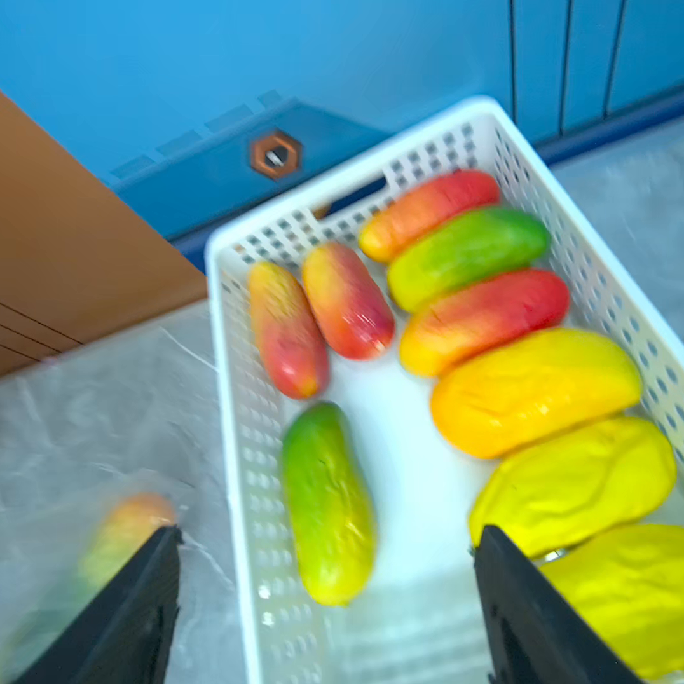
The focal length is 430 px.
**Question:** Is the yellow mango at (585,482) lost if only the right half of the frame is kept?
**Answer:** no

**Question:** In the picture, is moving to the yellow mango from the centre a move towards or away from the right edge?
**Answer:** towards

